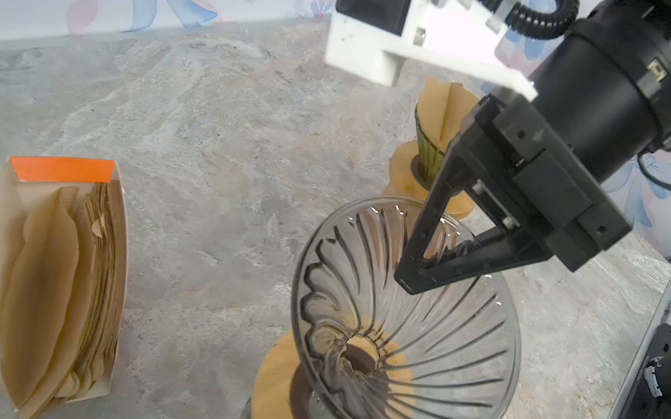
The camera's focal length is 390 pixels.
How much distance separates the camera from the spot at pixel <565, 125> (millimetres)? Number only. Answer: 150
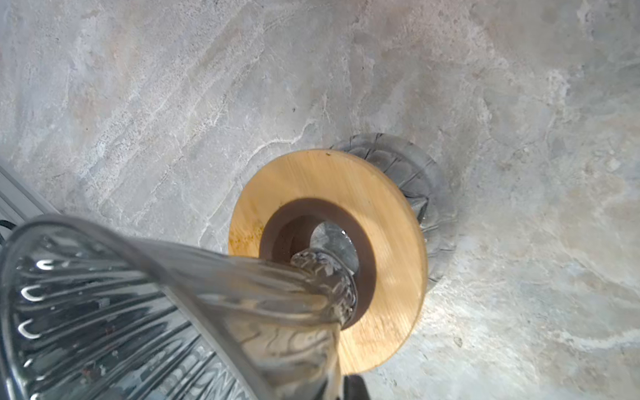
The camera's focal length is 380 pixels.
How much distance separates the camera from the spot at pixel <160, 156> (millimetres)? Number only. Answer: 363
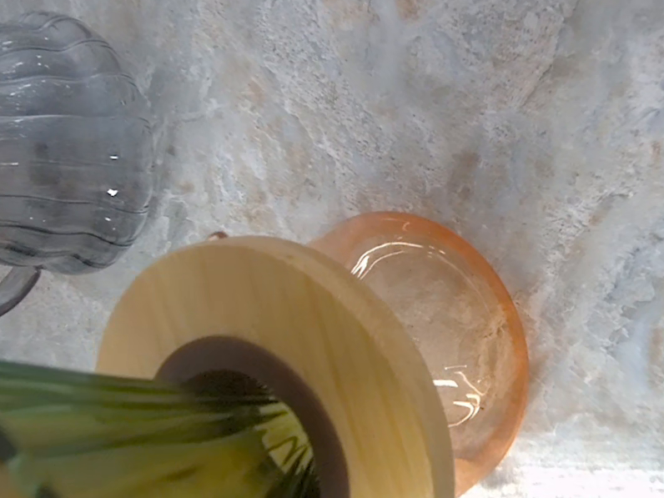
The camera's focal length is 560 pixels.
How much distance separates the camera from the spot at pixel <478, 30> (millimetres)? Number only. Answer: 191
